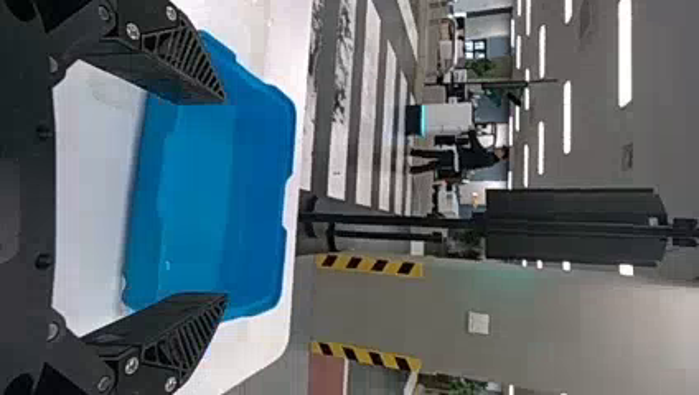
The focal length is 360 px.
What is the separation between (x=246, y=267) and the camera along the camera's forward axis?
1.778ft

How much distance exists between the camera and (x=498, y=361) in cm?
223.2

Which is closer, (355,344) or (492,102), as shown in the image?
(355,344)

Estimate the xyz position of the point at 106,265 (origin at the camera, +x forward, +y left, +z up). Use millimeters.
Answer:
(359, 252, -71)

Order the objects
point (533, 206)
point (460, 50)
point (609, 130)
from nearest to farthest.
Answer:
point (533, 206)
point (609, 130)
point (460, 50)

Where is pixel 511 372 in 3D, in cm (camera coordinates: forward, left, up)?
(220.2, -97.1, -110.0)

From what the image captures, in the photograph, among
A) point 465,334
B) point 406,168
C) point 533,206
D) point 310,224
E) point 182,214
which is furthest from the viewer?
point 406,168

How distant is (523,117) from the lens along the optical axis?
7297 mm

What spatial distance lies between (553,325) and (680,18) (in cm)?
296.2

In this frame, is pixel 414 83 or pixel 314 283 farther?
pixel 414 83

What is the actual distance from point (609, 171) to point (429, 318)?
348.1 cm

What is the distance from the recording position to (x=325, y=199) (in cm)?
285.0

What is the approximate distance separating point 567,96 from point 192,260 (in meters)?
7.049

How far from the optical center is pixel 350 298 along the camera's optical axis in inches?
100.80

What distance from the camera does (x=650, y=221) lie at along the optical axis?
1496 mm

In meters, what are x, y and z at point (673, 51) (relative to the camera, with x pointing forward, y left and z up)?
(3.155, -2.821, 1.280)

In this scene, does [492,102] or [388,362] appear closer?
[388,362]

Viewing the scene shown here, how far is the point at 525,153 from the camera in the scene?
23.857 ft

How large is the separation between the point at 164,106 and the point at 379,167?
4.129 meters

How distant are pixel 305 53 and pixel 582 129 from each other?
5859mm

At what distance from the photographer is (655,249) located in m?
1.490

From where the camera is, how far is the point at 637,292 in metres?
2.059

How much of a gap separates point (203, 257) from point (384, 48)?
4497 millimetres
